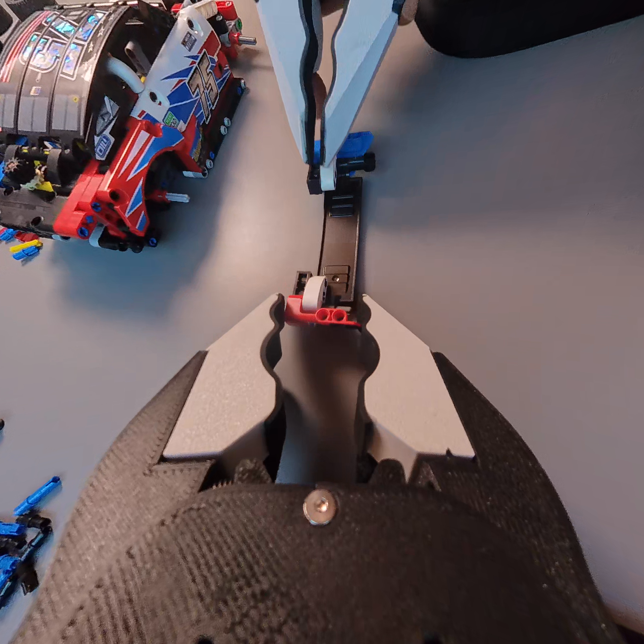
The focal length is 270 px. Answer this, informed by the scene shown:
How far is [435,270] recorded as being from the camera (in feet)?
0.511

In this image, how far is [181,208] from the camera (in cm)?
19.8

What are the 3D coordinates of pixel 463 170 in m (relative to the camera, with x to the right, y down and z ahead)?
(0.089, -0.096, 0.171)

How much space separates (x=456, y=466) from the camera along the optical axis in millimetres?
61

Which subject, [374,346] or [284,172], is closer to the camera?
[374,346]

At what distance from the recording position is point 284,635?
3.7 cm

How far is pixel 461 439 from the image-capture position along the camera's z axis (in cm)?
6.6

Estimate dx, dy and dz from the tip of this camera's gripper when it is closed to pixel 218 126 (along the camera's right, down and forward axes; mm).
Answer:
(-78, -133, 52)

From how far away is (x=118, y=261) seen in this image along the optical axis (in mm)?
192

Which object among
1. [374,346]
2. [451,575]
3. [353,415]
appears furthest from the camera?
[353,415]

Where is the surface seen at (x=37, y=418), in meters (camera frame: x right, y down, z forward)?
(-0.175, 0.059, 0.167)

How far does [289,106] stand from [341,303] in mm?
105

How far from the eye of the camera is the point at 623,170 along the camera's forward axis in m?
0.154

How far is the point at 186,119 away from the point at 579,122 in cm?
25.2

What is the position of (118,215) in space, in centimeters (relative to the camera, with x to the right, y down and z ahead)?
(-12.0, -6.3, 15.9)

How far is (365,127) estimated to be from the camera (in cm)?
19.2

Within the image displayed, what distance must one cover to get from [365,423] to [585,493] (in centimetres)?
12.1

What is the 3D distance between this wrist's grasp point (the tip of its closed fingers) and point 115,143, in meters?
0.149

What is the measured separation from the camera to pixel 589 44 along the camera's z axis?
0.597ft

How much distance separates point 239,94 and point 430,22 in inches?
5.90

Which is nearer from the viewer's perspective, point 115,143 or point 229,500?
point 229,500

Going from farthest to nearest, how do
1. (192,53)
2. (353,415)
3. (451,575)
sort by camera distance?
1. (192,53)
2. (353,415)
3. (451,575)

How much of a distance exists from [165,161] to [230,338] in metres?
0.166

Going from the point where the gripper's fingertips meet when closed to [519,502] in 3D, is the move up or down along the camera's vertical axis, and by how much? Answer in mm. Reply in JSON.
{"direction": "down", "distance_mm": 51}

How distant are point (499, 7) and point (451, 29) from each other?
2.9 centimetres

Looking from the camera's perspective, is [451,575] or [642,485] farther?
[642,485]

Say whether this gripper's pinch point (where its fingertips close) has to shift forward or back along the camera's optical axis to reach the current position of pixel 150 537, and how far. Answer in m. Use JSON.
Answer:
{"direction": "back", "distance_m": 0.107}
